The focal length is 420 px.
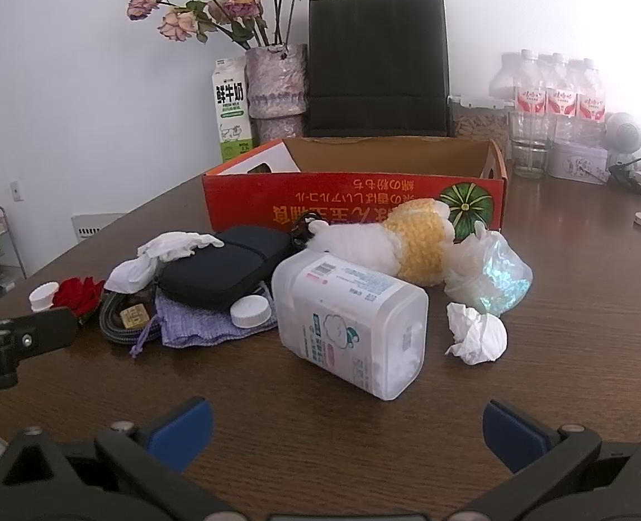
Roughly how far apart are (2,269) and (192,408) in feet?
7.142

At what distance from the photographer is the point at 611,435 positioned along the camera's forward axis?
17.2 cm

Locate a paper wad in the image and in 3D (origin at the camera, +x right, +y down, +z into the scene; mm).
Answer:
[476, 332], at (94, 43, 237)

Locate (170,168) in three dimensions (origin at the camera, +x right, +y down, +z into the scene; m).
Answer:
(-0.409, -0.256, 1.069)

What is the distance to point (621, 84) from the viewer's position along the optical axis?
60.4cm

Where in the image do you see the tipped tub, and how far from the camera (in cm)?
(350, 327), 20.9 cm

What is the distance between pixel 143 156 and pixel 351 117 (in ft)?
2.154

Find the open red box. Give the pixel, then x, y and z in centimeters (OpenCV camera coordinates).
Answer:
[355,204], at (3.3, -5.5, 40.5)

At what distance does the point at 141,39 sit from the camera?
93.1 cm

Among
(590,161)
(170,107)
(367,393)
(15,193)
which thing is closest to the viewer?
(367,393)

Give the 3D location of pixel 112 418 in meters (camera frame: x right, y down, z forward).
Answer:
(-0.134, 0.096, 0.226)

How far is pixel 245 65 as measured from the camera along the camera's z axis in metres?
0.797

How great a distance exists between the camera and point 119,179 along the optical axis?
3.777ft

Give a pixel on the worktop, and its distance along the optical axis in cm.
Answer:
(599,346), 23.9 cm

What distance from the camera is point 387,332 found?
0.198 meters

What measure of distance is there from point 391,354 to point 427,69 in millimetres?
602

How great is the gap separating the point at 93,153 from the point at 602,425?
4.528ft

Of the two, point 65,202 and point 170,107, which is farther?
point 65,202

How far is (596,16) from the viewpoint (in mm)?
568

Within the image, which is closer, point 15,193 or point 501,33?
point 501,33

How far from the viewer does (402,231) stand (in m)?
0.302
